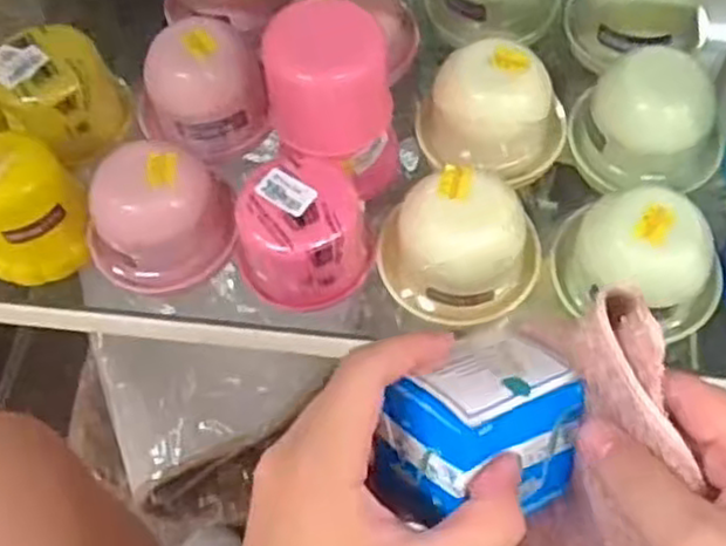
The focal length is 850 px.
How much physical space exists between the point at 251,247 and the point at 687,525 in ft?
0.885

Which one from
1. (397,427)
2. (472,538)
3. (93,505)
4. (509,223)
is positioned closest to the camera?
(472,538)

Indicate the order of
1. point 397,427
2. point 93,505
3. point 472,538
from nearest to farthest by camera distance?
point 472,538 < point 397,427 < point 93,505

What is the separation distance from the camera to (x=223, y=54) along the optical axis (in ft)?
1.727

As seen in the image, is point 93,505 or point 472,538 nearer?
point 472,538

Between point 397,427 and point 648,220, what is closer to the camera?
point 397,427

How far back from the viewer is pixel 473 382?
0.334m

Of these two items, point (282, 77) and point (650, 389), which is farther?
point (282, 77)

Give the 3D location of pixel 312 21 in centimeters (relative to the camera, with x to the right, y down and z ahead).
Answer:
(-2.8, -13.8, 46.3)

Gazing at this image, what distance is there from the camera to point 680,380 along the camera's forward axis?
32.1 cm

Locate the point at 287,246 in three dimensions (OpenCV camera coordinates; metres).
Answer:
(-0.040, -0.014, 0.454)

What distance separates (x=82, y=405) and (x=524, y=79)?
0.559 metres

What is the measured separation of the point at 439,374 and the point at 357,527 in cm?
7.1

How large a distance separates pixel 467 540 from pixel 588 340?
0.090 metres

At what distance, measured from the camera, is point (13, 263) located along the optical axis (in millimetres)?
525

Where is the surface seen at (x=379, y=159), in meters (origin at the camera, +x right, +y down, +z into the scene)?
(0.011, -0.070, 0.525)

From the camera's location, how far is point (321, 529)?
0.979 feet

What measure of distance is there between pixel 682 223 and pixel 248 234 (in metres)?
0.231

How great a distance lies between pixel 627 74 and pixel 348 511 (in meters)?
0.326

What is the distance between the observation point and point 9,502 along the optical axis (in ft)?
1.200

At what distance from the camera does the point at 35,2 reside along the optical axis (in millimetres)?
913

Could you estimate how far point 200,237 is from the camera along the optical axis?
0.506 metres

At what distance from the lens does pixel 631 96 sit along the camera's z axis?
49.8 centimetres
